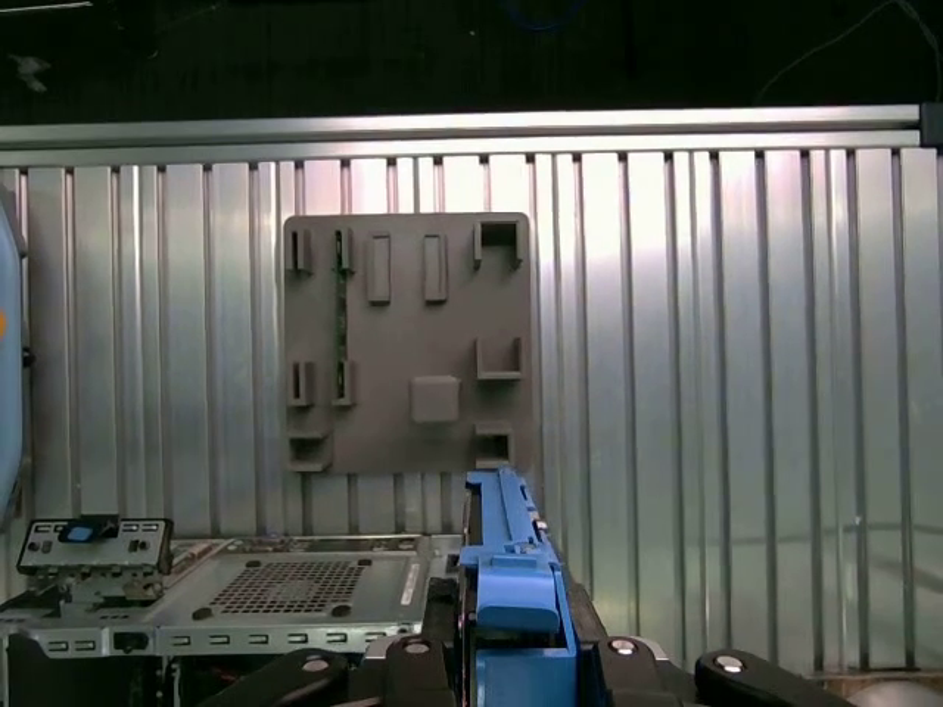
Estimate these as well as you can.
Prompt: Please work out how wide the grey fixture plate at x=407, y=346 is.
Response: 210 mm

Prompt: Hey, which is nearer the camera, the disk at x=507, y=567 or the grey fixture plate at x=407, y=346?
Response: the disk

